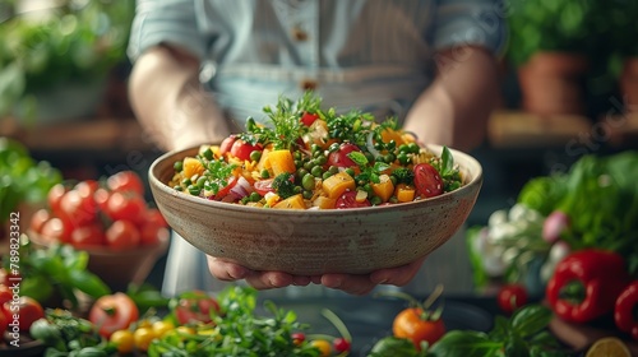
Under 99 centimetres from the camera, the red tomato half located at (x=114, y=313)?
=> No.
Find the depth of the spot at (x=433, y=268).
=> Depth: 162 centimetres.
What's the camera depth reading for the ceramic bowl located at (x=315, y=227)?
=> Around 111 centimetres.
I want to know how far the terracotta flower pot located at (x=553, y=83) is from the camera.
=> The depth is 235 centimetres.
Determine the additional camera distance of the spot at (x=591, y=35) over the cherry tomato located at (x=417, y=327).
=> The spot at (x=591, y=35) is farther by 99 centimetres.
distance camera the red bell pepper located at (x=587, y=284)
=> I'd say 146 centimetres.
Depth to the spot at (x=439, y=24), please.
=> It's about 159 centimetres away.
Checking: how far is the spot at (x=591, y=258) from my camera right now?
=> Roughly 150 centimetres.
